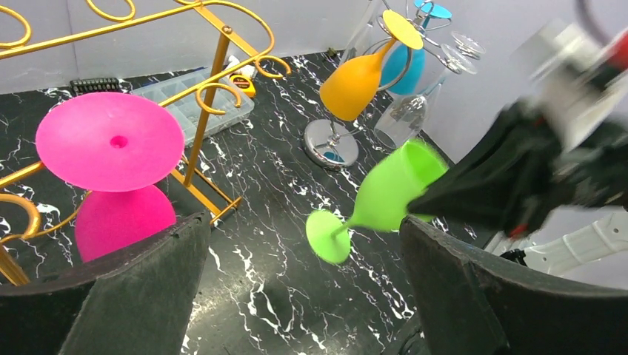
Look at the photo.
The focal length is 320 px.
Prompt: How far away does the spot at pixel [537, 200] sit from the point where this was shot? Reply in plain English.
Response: The depth of the spot at pixel [537, 200] is 24.5 cm.

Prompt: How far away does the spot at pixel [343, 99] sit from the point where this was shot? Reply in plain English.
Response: The depth of the spot at pixel [343, 99] is 53.0 cm.

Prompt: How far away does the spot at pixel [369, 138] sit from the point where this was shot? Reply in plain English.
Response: The depth of the spot at pixel [369, 138] is 86.0 cm.

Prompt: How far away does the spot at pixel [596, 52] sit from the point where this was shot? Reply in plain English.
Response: The depth of the spot at pixel [596, 52] is 18.4 cm.

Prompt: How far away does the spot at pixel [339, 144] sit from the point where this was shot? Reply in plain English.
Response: The depth of the spot at pixel [339, 144] is 76.7 cm.

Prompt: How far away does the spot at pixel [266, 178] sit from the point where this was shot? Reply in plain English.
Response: The depth of the spot at pixel [266, 178] is 64.5 cm.

